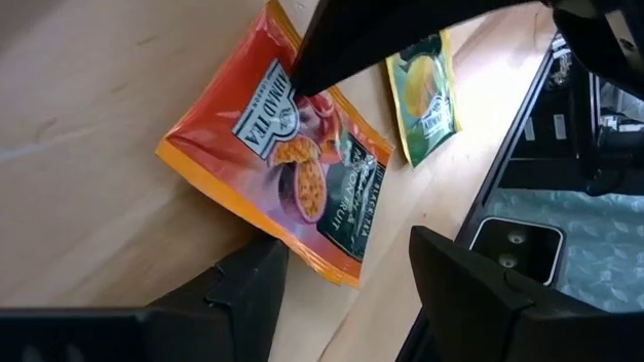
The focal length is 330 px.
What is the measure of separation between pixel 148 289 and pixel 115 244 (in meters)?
0.013

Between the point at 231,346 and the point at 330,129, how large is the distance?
0.223ft

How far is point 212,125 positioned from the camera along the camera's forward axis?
0.258ft

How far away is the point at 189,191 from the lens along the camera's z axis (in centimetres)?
8.1

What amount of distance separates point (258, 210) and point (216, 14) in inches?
1.99

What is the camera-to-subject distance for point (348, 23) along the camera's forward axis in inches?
3.29

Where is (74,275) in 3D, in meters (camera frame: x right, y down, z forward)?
(-0.050, 0.019, 0.066)

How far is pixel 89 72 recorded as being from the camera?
6.6 cm

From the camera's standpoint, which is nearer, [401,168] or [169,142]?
[169,142]

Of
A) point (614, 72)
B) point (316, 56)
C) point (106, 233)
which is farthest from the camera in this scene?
point (614, 72)

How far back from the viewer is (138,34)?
72 mm

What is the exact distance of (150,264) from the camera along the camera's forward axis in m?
0.075

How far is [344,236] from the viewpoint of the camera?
0.108 metres

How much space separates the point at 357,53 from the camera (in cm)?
8.7

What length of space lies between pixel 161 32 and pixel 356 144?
0.065 meters

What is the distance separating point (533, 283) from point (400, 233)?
0.255ft

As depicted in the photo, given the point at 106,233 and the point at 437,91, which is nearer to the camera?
the point at 106,233

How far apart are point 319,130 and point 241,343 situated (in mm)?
62

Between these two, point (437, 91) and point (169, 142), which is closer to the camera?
point (169, 142)

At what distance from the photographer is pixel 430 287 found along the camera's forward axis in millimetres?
88

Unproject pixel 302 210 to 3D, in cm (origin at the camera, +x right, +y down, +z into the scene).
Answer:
(-0.6, 0.9, 9.7)

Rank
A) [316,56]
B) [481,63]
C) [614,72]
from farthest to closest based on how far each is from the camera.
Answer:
[481,63] > [614,72] > [316,56]

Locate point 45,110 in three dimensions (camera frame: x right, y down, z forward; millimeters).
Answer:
(-52, -13, 62)
